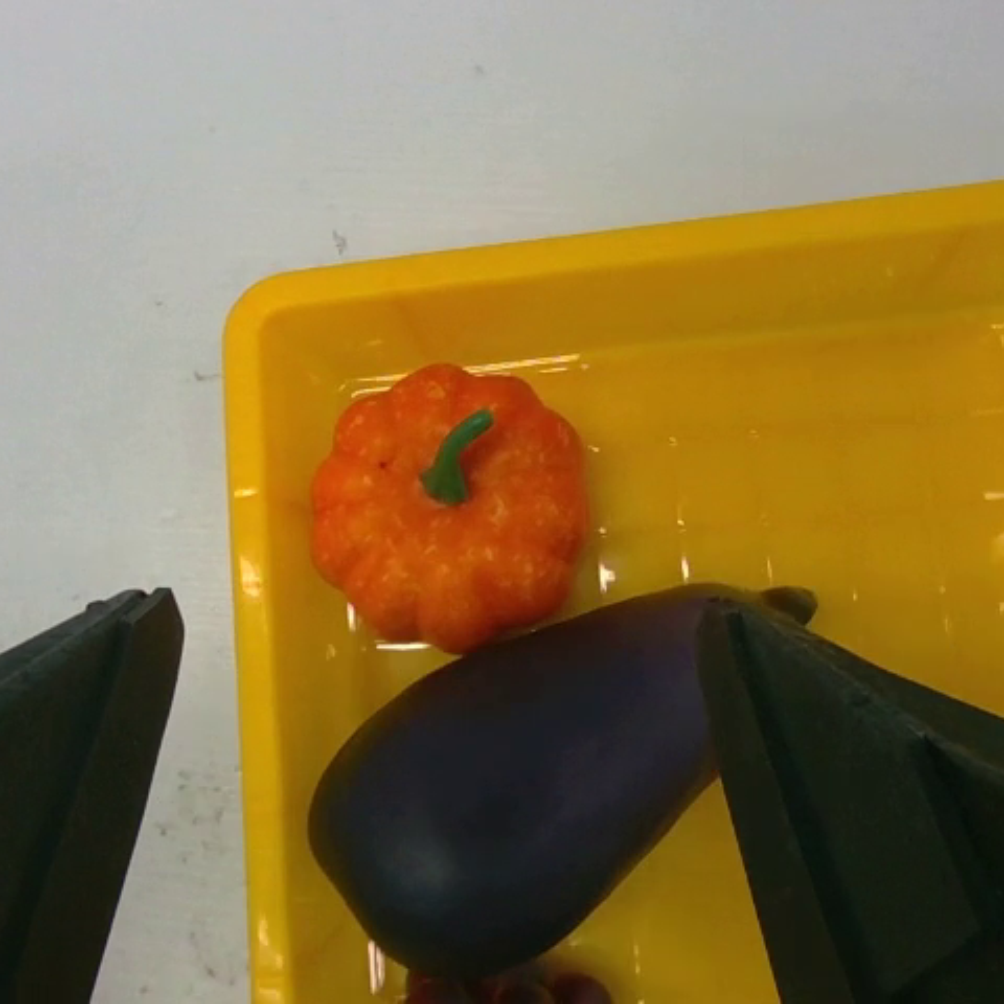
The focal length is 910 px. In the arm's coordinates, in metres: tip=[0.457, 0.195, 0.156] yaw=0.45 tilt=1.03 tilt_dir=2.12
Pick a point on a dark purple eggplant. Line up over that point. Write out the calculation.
Dark purple eggplant: pixel (517, 774)
Going straight down, the gripper lands at: (500, 621)
Offset right in the picture ≈ 0.006 m
Offset up in the picture ≈ -0.037 m
Picture right, in the arm's axes = (cos(yaw), sin(yaw)) = (cos(0.45), sin(0.45)) = (0.900, 0.435)
Picture up, in the arm's axes = (-sin(yaw), cos(yaw)) = (-0.435, 0.900)
Move = offset right × picture right + offset up × picture up = 0.006 × (0.900, 0.435) + (-0.037) × (-0.435, 0.900) = (0.021, -0.031) m
New position = tip + move = (0.457, 0.195) + (0.021, -0.031) = (0.478, 0.164) m
Distance to move = √(0.021² + (-0.031)²) = 0.037 m
Lined up already (within 0.02 m)? 0.037 ≥ 0.02, so no
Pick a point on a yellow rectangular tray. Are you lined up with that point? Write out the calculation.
Yellow rectangular tray: pixel (881, 388)
Going straight down, the gripper lands at: (500, 621)
Offset right in the picture ≈ 0.114 m
Offset up in the picture ≈ 0.071 m
Picture right, in the arm's axes = (cos(yaw), sin(yaw)) = (cos(0.45), sin(0.45)) = (0.900, 0.435)
Picture up, in the arm's axes = (-sin(yaw), cos(yaw)) = (-0.435, 0.900)
Move = offset right × picture right + offset up × picture up = 0.114 × (0.900, 0.435) + 0.071 × (-0.435, 0.900) = (0.072, 0.113) m
New position = tip + move = (0.457, 0.195) + (0.072, 0.113) = (0.529, 0.308) m
Distance to move = √(0.072² + 0.113²) = 0.134 m
Lined up (within 0.02 m)? 0.134 ≥ 0.02, so no
